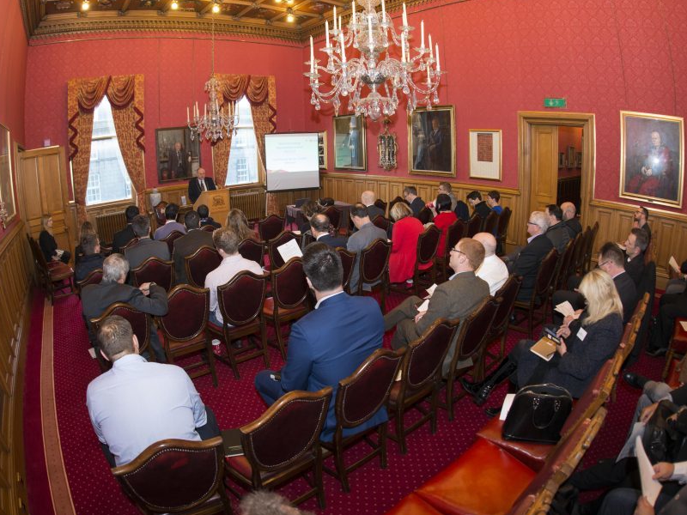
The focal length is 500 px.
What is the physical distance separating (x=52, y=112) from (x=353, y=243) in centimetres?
801

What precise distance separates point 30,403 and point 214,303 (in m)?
1.80

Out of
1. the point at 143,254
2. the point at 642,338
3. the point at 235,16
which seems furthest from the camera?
the point at 235,16

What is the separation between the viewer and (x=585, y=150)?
8171mm

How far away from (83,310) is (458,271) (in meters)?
3.08

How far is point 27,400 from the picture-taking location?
438cm

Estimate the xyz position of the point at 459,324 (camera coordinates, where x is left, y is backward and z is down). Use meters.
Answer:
(-0.82, -3.60, 0.48)

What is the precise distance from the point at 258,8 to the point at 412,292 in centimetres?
797

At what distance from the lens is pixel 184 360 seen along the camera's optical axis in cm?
516

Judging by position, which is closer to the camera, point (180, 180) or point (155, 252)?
point (155, 252)

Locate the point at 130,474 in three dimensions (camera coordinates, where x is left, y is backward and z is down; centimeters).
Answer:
(90, -209, 91)

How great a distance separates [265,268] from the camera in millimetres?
7560

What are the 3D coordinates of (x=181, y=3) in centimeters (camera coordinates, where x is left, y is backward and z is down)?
(338, -1010, -531)

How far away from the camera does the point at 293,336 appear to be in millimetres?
2746

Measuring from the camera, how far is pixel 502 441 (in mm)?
2800

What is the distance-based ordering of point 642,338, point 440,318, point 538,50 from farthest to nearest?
point 538,50 > point 642,338 > point 440,318

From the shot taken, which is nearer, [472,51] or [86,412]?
[86,412]

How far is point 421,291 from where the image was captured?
22.6ft

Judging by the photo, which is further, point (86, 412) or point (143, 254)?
point (143, 254)

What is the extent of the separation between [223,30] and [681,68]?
9473 millimetres

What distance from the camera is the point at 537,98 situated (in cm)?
867

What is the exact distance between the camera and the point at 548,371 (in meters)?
3.52

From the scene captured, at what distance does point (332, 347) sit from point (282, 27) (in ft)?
39.5
